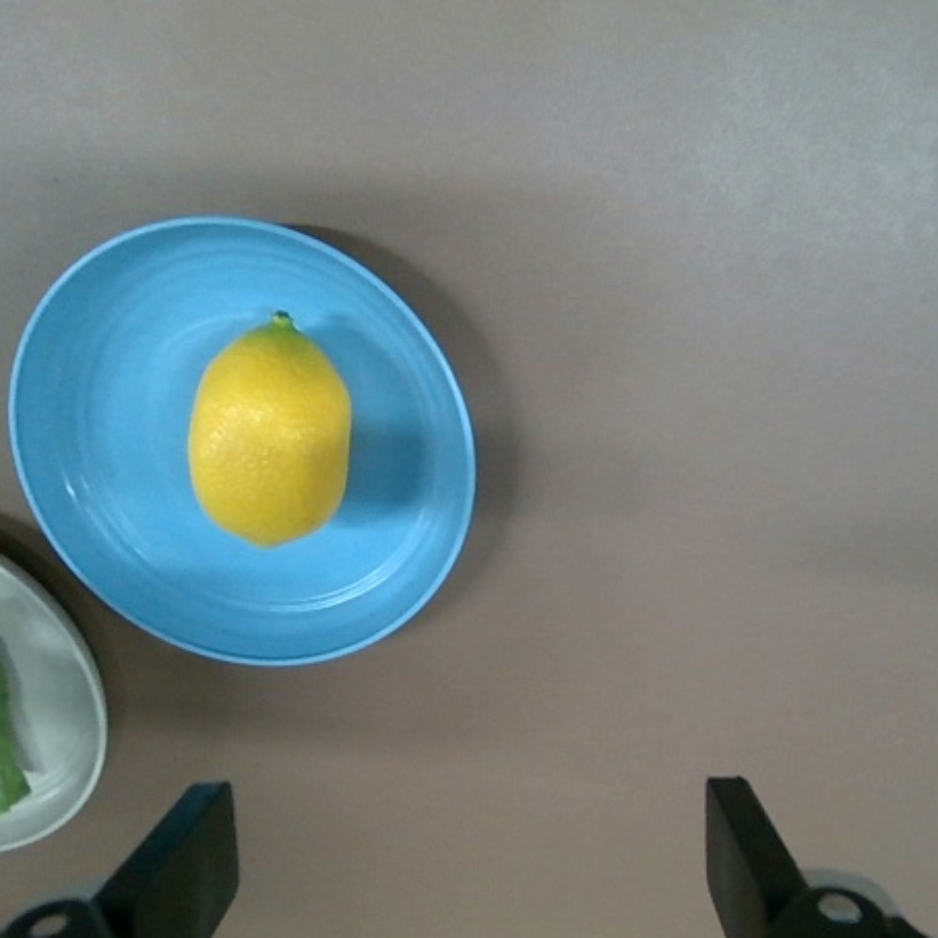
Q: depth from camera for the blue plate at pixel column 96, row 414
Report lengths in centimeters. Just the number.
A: 34.2
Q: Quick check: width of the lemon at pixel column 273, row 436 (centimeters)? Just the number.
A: 5.9
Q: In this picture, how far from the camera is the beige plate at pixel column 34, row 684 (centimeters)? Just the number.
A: 39.5
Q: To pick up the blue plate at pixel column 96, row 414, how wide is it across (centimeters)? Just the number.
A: 19.5
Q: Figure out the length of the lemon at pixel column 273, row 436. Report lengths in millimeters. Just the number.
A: 87
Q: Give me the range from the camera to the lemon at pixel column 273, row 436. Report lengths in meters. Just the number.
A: 0.291
